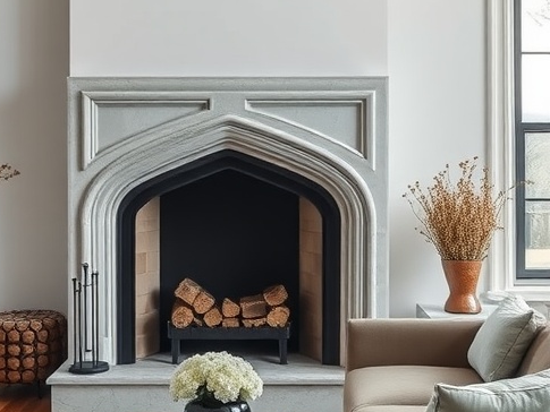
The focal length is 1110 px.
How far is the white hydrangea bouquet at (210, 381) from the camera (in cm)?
377.9
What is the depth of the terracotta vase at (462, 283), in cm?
579.3
